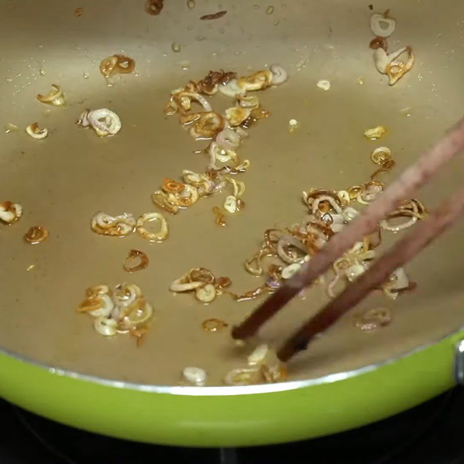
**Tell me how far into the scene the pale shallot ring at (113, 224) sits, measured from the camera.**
From the lens, the pale shallot ring at (113, 224) is about 0.494 metres away.

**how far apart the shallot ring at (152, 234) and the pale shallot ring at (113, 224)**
As the crow flies, the shallot ring at (152, 234) to the pale shallot ring at (113, 224) is 0.020 metres.

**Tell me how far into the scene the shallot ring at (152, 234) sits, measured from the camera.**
The camera sees the shallot ring at (152, 234) at a depth of 0.491 metres.

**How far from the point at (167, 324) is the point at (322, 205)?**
In the real scene, the point at (322, 205) and the point at (167, 324) are separated by 0.098 metres, point to point.

